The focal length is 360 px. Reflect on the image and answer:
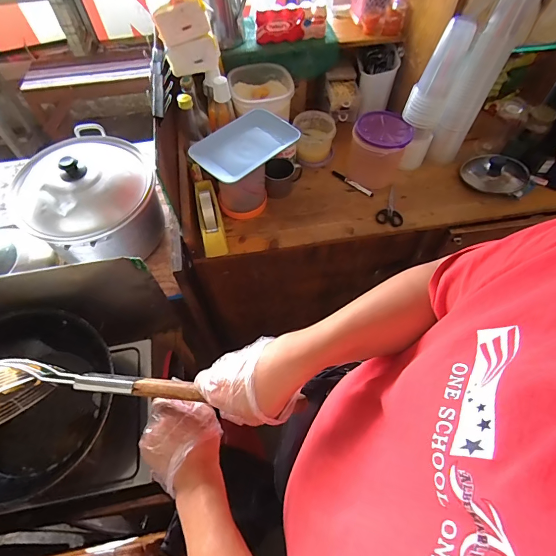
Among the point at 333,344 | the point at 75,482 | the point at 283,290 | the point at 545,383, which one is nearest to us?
the point at 545,383

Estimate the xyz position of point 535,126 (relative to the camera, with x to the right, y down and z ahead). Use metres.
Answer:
(0.682, -0.400, 0.954)

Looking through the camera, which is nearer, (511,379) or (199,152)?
(511,379)

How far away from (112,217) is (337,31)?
31.24 inches

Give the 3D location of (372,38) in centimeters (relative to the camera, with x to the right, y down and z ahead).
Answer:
(26.1, -66.1, 99.9)

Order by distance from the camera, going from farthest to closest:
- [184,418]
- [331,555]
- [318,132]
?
1. [318,132]
2. [184,418]
3. [331,555]

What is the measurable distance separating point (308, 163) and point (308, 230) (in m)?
0.236

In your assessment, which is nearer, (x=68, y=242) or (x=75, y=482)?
(x=75, y=482)

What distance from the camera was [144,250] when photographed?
956mm

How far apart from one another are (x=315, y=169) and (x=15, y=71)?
7.394 feet

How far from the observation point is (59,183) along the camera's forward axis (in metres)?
0.811

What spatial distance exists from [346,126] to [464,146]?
364 millimetres

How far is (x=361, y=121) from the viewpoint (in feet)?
2.994

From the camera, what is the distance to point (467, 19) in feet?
2.478

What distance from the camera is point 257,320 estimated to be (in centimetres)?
122.3

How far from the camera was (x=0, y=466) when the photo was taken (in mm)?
620

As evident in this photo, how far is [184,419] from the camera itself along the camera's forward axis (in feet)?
1.436

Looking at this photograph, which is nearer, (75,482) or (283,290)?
(75,482)

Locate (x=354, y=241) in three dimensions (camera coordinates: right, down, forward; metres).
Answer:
(0.199, -0.096, 0.938)

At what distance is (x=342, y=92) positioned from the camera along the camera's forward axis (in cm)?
100.9

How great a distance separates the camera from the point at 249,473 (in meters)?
0.794

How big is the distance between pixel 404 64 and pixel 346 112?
0.206 metres

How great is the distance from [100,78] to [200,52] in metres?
1.628
